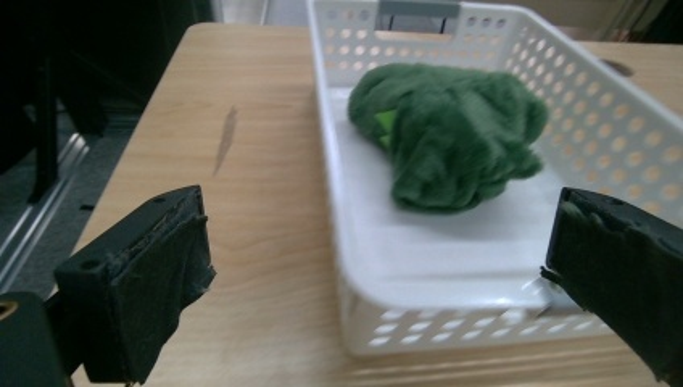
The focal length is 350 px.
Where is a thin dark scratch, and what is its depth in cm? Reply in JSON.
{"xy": [226, 139], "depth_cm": 28.6}
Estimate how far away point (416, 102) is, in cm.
23.3
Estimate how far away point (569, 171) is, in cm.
27.4
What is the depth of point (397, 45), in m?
0.339
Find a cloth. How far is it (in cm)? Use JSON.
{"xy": [451, 137], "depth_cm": 21.0}
